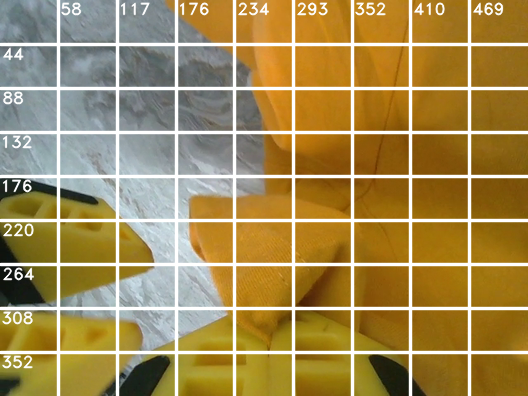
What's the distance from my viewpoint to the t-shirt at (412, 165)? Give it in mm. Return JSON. {"answer_mm": 153}
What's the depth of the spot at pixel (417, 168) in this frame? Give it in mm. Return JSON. {"answer_mm": 153}
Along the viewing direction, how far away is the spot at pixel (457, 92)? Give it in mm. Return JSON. {"answer_mm": 134}
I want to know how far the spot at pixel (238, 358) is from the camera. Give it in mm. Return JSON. {"answer_mm": 72}
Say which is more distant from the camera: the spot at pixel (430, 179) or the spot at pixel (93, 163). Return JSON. {"answer": "spot at pixel (93, 163)"}
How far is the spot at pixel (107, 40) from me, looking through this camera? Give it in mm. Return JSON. {"answer_mm": 300}
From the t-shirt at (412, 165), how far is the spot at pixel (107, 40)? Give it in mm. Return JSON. {"answer_mm": 295}
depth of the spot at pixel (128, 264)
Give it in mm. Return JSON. {"answer_mm": 143}
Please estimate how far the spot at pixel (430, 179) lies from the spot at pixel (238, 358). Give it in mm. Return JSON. {"answer_mm": 123}
